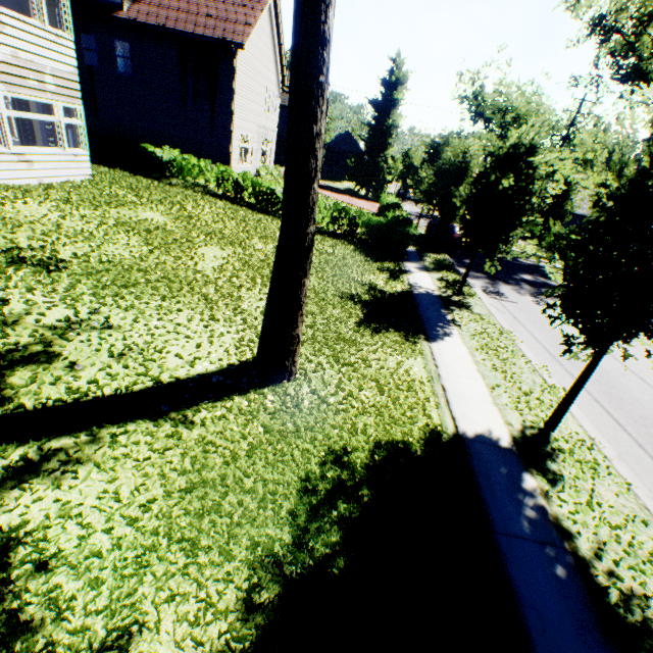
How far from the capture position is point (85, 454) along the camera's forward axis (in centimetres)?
389

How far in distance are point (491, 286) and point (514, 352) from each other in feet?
25.1

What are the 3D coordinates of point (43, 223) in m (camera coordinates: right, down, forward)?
(-7.49, -2.71, 8.63)

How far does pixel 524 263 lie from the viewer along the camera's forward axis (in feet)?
77.4

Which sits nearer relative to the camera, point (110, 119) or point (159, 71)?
point (159, 71)

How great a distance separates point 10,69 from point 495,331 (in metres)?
16.9

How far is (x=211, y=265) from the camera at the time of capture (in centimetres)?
968

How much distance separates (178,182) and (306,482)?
17849mm

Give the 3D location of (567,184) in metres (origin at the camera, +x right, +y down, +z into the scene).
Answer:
(19.30, -11.38, 26.11)

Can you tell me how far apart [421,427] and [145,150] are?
19244 millimetres

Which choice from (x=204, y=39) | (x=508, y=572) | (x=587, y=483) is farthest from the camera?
(x=204, y=39)

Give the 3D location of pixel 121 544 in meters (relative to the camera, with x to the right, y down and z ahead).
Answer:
(-2.04, 2.17, 3.26)

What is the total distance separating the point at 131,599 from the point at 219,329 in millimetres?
4767

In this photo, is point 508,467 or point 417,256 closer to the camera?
point 508,467

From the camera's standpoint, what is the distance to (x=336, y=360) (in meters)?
7.32

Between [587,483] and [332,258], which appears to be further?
[332,258]

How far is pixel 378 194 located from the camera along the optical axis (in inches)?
1672

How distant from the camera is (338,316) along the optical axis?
9.40 metres

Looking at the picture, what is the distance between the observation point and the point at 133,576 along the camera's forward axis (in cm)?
309

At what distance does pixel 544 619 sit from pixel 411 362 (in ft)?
17.1

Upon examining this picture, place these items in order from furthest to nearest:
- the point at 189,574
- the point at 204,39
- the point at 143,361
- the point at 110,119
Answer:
the point at 110,119
the point at 204,39
the point at 143,361
the point at 189,574

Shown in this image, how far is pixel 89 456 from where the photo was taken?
3887mm

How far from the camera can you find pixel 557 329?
42.3 ft
